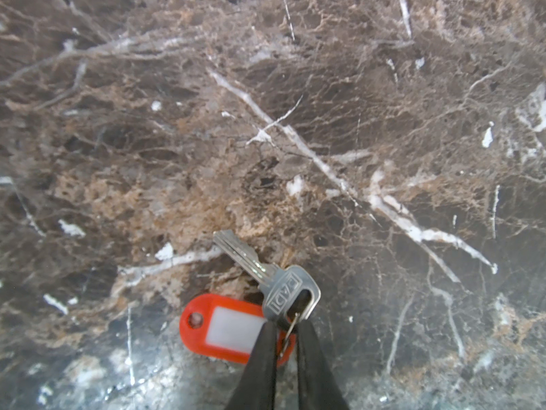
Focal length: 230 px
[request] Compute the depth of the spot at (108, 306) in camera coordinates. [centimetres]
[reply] Maybe 9.5 centimetres.
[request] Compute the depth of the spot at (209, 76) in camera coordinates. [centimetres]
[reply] Maybe 10.5 centimetres.
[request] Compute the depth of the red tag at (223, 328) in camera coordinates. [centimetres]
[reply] Maybe 9.5 centimetres.
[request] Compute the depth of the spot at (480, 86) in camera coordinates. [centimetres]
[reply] Maybe 12.1 centimetres.
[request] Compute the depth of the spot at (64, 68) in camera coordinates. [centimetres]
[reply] Maybe 9.8 centimetres.
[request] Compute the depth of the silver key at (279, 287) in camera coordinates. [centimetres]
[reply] Maybe 9.6 centimetres.
